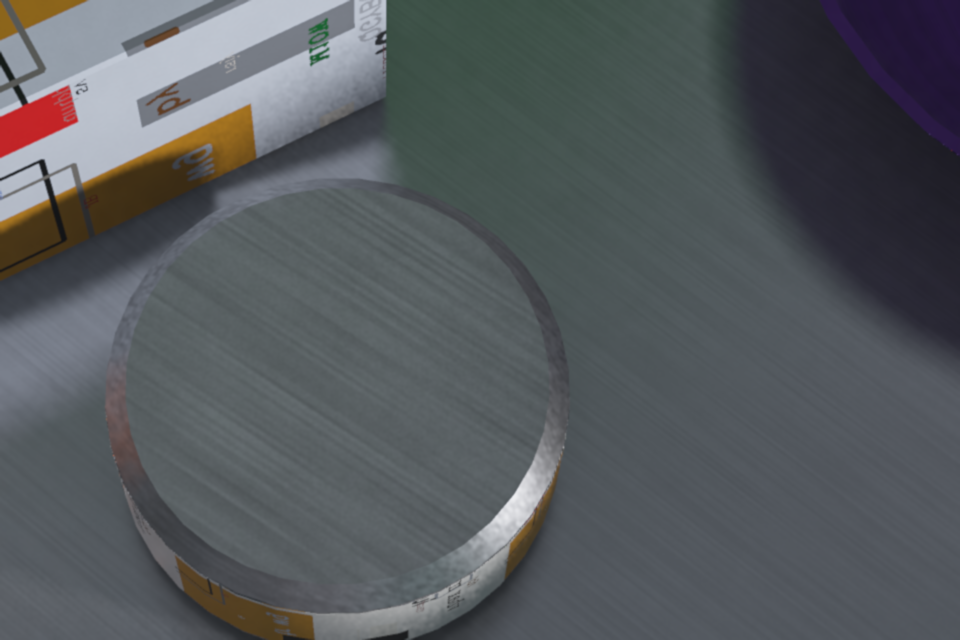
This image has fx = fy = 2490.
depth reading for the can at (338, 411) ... 44.9 cm.
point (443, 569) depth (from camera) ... 44.0 cm.
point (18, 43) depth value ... 44.2 cm.
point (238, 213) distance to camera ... 46.3 cm.
